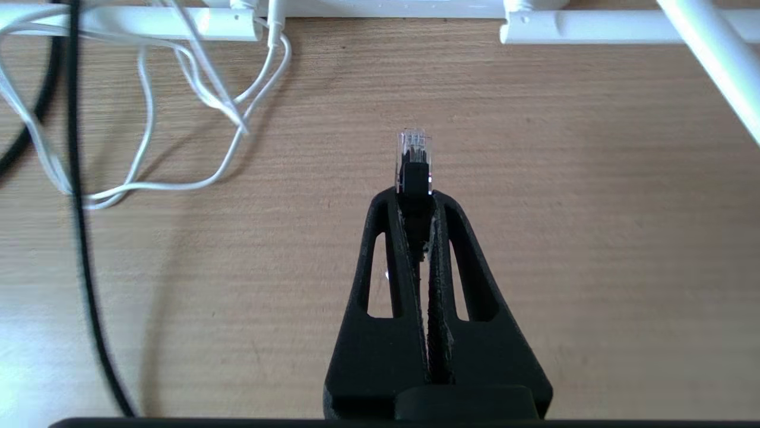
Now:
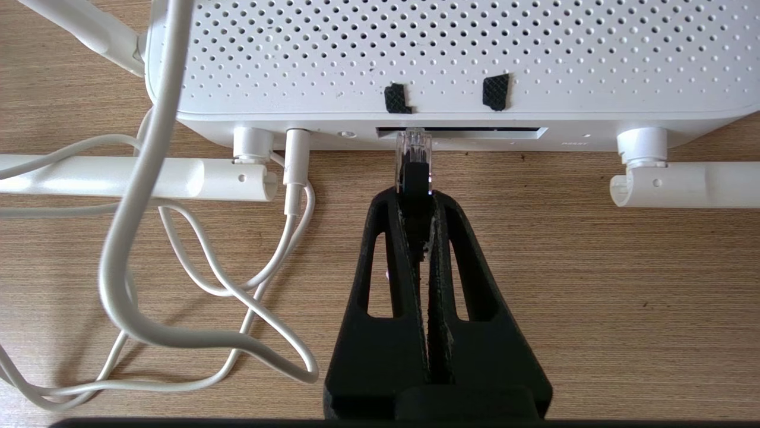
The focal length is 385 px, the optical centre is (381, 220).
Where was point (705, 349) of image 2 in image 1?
[566, 149]
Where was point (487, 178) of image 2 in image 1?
[418, 35]
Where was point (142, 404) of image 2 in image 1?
[159, 203]
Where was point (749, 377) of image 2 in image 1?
[594, 167]
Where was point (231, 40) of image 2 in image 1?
out of view
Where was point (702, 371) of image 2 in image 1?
[564, 164]
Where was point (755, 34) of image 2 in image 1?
out of view
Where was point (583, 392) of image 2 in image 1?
[483, 181]
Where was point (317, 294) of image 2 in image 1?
[293, 119]
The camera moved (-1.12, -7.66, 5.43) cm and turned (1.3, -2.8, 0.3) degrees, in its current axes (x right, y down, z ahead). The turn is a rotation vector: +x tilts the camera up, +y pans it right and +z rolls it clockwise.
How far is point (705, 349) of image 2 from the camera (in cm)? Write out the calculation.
Match in image 1: (566, 149)
Lens distortion: small
With the camera's turn undone = (566, 149) rotated by (-1.3, 2.8, -0.3) degrees = (589, 155)
Disparity in y = 155 - 349 = -194 px
Pixels from centre = 155 - 220 = -65 px
Depth = (focal length * move down - pixels from centre * move ahead) / disparity = (385 * (-7.66) - (-65) * 5.43) / (-194) = (-2949.1 - (-352.95)) / (-194) = -2596.15 / (-194) = 13.4 cm
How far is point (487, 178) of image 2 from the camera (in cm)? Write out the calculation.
Match in image 1: (418, 35)
Lens distortion: small
With the camera's turn undone = (418, 35) rotated by (-1.3, 2.8, -0.3) degrees = (436, 44)
Disparity in y = 44 - 178 = -134 px
Pixels from centre = 44 - 220 = -176 px
Depth = (focal length * move down - pixels from centre * move ahead) / disparity = (385 * (-7.66) - (-176) * 5.43) / (-134) = (-2949.1 - (-955.68)) / (-134) = -1993.42 / (-134) = 14.9 cm
